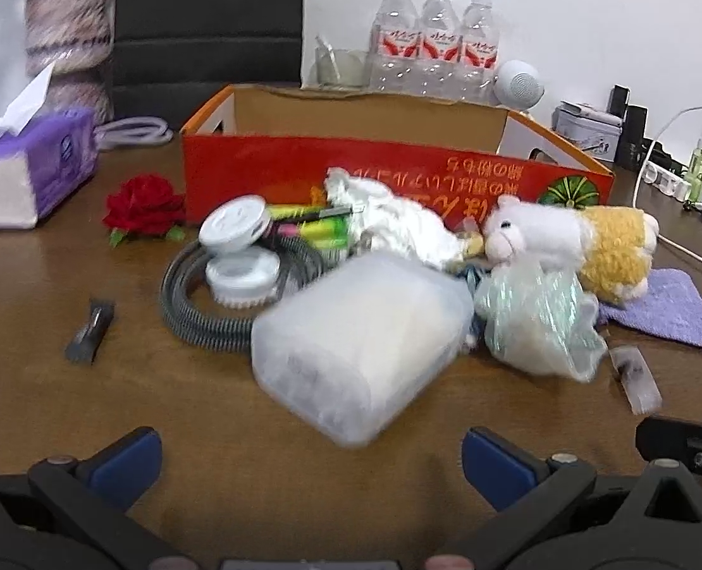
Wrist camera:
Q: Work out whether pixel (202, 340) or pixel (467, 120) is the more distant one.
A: pixel (467, 120)
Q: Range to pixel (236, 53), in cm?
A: 54.7 cm
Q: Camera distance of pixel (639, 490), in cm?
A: 7.4 cm
